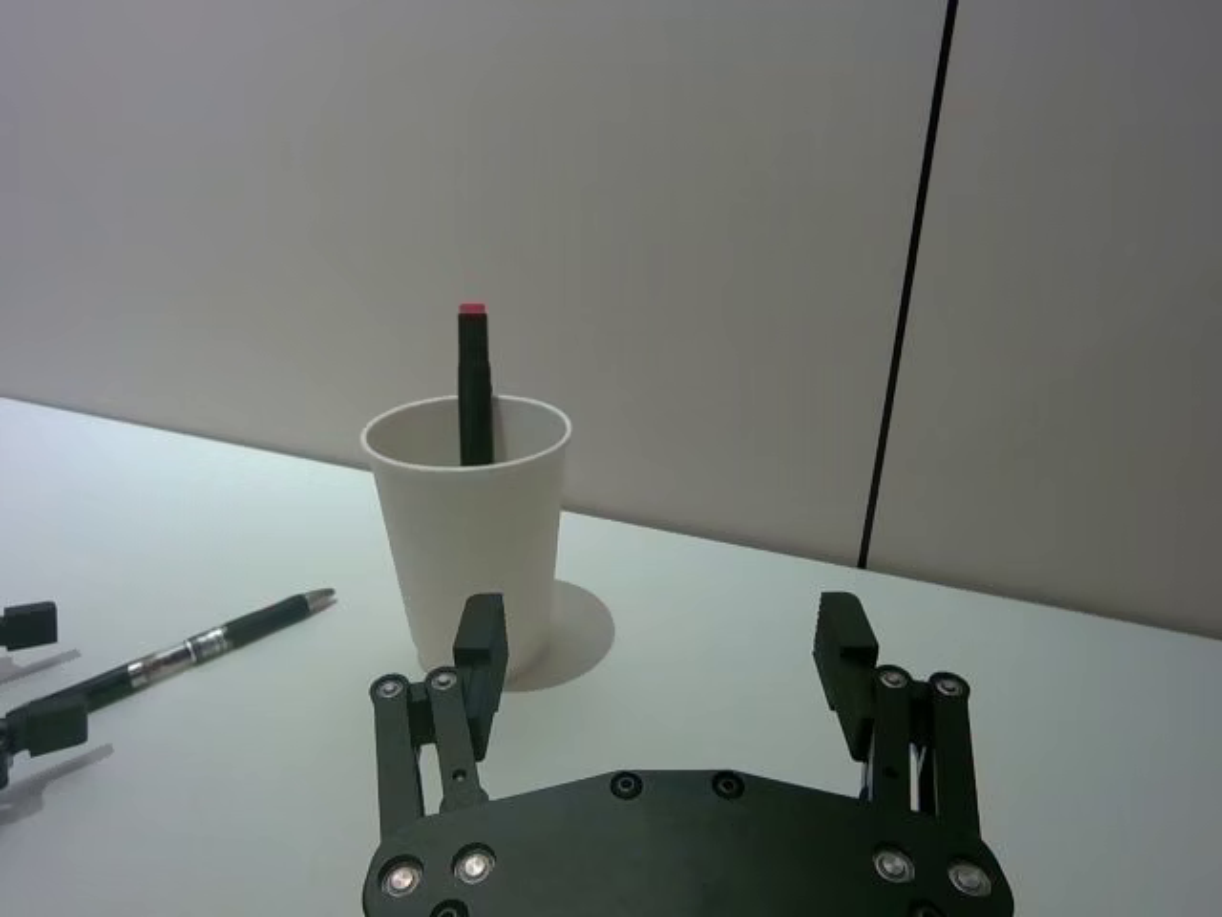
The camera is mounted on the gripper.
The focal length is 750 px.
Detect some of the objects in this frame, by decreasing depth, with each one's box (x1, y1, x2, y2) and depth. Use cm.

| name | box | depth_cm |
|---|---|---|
| black marker | [458, 304, 495, 466] | 34.0 |
| black pen | [46, 588, 334, 713] | 32.5 |
| white paper cup | [361, 395, 571, 674] | 29.1 |

